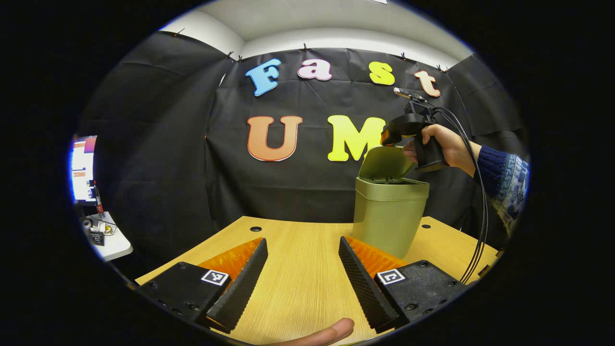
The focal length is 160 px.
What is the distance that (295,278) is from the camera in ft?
0.986

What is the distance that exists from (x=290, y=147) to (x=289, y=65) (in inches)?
25.76

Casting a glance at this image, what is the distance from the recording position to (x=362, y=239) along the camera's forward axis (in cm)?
35.3

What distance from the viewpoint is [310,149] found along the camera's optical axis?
0.759 metres

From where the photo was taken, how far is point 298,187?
0.756 metres

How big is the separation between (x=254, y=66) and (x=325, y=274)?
126.4cm

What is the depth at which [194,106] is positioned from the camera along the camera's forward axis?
0.601 m

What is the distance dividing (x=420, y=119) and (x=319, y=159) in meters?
0.572

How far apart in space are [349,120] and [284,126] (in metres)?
0.352

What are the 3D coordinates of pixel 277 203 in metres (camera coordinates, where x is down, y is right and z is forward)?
(0.151, -0.136, 0.757)

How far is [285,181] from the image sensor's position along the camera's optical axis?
755mm

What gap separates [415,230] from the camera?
0.315m

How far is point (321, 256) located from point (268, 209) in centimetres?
43.4

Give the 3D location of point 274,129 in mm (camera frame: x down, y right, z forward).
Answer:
(-284, -158, 754)

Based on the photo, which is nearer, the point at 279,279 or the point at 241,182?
the point at 279,279

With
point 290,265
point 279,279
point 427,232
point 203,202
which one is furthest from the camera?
point 203,202

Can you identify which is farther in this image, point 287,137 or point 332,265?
point 287,137

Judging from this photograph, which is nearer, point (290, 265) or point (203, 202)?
point (290, 265)

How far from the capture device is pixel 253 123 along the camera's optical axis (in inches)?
29.52

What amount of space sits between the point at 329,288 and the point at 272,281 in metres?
0.136

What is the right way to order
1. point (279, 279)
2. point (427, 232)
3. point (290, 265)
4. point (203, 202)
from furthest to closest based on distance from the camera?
point (203, 202) → point (427, 232) → point (290, 265) → point (279, 279)

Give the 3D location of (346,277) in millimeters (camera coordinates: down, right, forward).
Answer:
(285, 105, 297)

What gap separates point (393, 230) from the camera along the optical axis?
12.58 inches
